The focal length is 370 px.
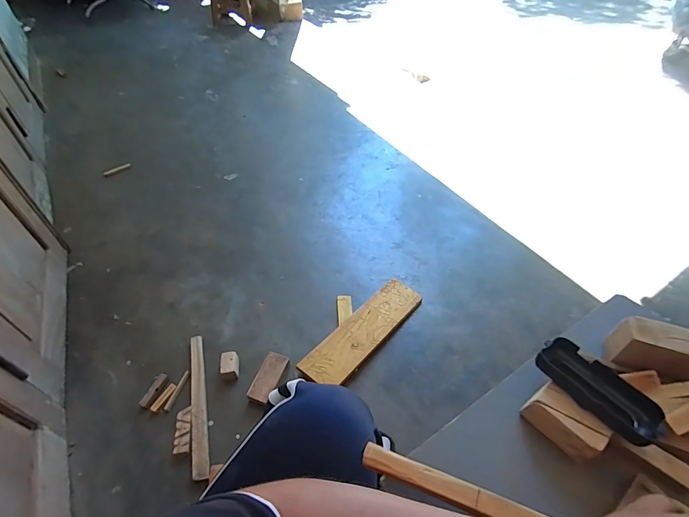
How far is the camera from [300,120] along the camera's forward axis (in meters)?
1.917

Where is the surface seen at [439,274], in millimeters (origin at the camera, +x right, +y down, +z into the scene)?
(311, 51, 1209)

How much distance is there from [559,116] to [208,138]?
192.8 centimetres

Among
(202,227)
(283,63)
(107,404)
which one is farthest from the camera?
(283,63)

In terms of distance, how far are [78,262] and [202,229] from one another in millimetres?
406

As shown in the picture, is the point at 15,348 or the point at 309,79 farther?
the point at 309,79

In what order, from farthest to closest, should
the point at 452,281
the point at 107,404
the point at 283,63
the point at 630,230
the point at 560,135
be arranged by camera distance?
the point at 283,63 → the point at 560,135 → the point at 630,230 → the point at 452,281 → the point at 107,404

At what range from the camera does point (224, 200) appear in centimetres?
144.2

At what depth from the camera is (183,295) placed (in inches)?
43.68

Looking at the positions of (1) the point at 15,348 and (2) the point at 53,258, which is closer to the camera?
(1) the point at 15,348

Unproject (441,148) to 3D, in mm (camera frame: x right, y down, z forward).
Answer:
(573, -647, 2174)

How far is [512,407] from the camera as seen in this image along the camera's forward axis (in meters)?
0.388

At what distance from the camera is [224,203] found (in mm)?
1428

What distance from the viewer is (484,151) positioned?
6.852 feet

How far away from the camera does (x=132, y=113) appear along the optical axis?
1836mm

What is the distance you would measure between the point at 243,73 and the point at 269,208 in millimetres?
1289

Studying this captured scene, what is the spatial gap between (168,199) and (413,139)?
142.2 centimetres

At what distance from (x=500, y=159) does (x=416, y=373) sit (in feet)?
5.210

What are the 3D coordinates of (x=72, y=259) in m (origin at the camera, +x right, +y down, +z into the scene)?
(-0.914, 0.003, 1.241)

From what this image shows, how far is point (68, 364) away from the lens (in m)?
0.972

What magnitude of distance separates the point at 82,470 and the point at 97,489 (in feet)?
0.189

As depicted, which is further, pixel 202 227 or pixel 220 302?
pixel 202 227

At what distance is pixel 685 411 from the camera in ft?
1.145
